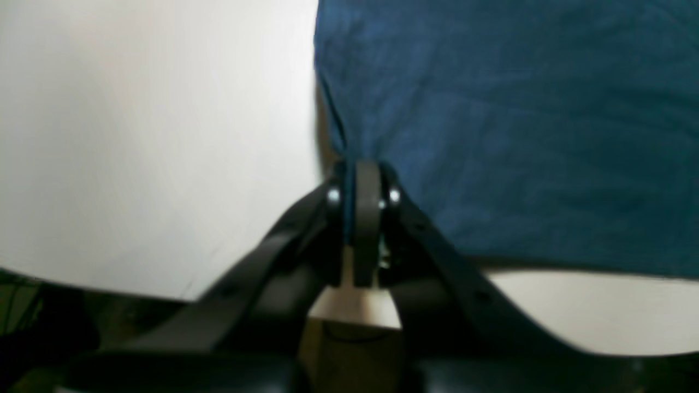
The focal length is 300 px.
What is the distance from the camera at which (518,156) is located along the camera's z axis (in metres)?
0.163

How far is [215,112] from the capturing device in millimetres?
170

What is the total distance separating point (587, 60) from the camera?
17.6 centimetres

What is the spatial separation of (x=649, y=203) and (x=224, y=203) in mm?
240

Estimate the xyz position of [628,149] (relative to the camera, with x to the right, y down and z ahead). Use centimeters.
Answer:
(16.0, -3.0, 17.1)

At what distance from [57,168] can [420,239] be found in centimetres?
20.4

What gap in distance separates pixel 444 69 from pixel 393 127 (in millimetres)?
47

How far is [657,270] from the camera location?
162 millimetres

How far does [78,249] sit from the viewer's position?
15.9 centimetres

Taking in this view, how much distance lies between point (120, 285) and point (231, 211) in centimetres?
7.2

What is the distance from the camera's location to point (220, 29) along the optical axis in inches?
6.92

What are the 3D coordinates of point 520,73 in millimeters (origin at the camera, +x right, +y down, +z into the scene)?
(95, -73, 171)

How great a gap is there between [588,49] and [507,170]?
3.78 inches

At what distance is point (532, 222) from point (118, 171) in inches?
9.05

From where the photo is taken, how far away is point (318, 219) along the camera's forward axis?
9.1cm

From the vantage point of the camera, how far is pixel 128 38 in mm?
175

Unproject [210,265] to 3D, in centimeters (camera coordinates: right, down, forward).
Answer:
(-7.8, 3.6, 16.0)

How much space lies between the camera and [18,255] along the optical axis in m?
0.159
